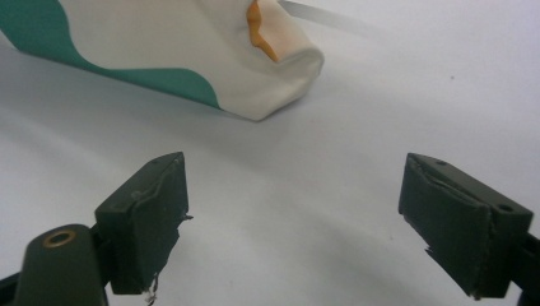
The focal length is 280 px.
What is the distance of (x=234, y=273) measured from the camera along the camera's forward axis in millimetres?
123

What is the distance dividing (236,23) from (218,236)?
100 mm

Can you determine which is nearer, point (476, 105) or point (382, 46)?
point (476, 105)

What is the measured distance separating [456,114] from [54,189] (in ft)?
0.789

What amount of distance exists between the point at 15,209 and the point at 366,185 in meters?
0.181

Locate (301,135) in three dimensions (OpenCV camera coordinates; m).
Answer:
(0.019, -0.010, 0.166)

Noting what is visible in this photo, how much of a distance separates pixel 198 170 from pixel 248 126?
4.1cm

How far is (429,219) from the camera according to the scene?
7.9cm

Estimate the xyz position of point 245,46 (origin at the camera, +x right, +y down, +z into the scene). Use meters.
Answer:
(-0.012, -0.053, 0.139)

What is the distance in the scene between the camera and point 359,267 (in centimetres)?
12.4

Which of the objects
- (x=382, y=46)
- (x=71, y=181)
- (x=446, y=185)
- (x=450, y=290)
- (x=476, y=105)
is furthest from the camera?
(x=382, y=46)

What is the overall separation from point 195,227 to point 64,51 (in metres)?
0.159

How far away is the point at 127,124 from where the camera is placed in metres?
0.172

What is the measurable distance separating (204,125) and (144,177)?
0.315 ft

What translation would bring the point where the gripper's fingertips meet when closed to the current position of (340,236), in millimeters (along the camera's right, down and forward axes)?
(25, 33, 20)

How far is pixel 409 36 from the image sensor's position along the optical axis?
224 mm

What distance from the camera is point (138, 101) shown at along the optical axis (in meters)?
0.183

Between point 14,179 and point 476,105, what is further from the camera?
point 476,105

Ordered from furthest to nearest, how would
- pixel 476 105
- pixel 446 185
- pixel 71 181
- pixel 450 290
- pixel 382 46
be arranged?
pixel 382 46 → pixel 476 105 → pixel 71 181 → pixel 450 290 → pixel 446 185

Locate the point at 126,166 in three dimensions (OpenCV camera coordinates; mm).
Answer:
(-80, 8, 155)

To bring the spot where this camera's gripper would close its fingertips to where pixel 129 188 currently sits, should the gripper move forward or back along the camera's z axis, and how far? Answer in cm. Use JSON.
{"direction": "back", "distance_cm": 4.0}

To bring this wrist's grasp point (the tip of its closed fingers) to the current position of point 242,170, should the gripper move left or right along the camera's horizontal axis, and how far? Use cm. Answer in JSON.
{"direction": "left", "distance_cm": 2.4}

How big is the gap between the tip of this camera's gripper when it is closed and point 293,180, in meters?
0.038

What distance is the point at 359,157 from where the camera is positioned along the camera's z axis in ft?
0.517

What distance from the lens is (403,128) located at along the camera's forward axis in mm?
169

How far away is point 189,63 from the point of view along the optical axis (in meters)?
0.161

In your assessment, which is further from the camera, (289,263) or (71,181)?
(71,181)
